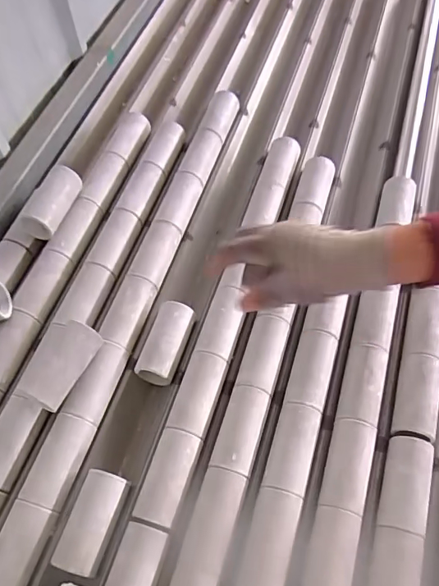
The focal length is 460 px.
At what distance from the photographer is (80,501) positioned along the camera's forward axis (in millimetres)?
388

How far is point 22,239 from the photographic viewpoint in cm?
54.0

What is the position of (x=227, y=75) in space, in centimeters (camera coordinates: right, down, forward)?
(1.3, -35.0, 79.7)

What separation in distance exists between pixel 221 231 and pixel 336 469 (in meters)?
0.33

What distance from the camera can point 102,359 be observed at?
455mm

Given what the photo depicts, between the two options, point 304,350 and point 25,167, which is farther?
point 25,167

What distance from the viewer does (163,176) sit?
0.60 metres

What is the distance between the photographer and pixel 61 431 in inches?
16.47

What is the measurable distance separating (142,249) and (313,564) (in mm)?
358

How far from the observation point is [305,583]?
357mm

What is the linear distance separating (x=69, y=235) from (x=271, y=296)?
269mm

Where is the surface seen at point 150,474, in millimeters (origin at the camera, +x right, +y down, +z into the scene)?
(-62, 165, 401)

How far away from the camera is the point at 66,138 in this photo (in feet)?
2.15

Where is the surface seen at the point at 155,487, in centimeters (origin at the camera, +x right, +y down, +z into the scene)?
(-5.7, 17.6, 39.7)

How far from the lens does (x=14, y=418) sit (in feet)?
1.40

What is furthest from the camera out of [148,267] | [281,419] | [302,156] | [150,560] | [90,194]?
[302,156]

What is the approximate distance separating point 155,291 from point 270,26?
566 millimetres

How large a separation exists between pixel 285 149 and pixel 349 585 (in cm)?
49.5

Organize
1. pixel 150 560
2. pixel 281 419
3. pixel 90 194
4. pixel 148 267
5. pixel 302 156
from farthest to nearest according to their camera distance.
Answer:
pixel 302 156 → pixel 90 194 → pixel 148 267 → pixel 281 419 → pixel 150 560

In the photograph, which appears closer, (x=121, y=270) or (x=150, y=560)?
(x=150, y=560)

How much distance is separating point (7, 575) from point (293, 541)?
0.24m

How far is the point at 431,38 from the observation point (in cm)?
86.9

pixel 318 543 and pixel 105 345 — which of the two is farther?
pixel 105 345
